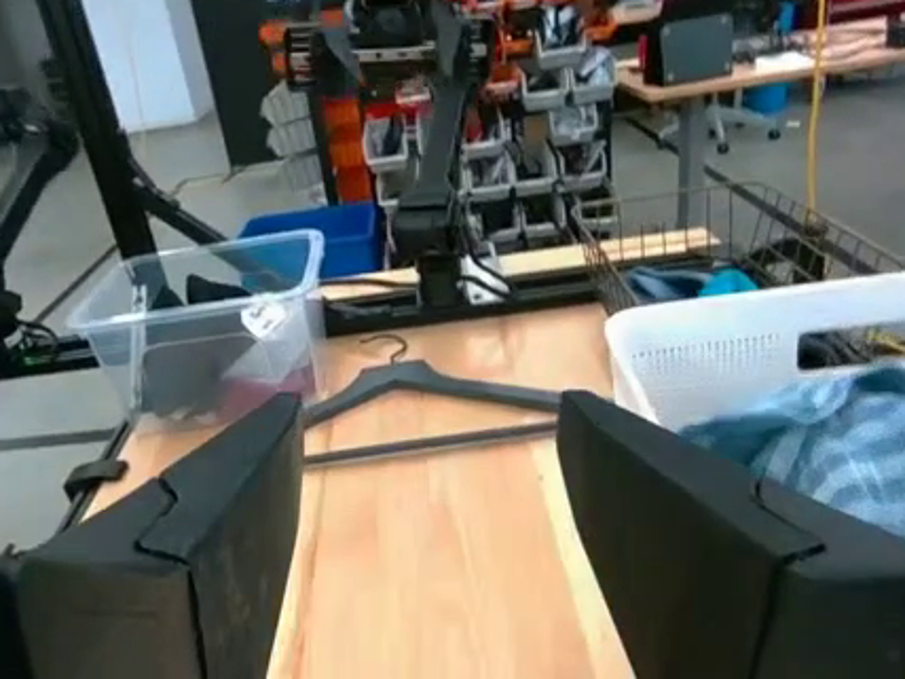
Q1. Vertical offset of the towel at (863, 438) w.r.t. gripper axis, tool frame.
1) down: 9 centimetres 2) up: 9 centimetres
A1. 1

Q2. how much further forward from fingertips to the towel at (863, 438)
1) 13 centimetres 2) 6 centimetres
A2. 1

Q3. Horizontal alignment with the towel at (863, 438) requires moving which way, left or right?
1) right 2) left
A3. 1

